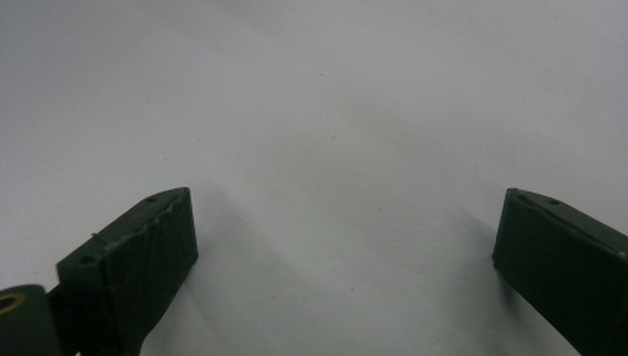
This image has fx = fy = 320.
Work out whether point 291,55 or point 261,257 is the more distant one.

point 291,55

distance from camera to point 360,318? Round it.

Close to 10 centimetres.

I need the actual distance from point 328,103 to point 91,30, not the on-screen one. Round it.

Somewhere around 12 centimetres.

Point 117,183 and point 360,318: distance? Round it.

10 centimetres

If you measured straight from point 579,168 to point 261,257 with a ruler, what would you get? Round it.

About 12 centimetres apart.

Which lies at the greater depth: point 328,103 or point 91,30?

It would be point 91,30.

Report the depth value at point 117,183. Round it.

The depth is 12 centimetres.

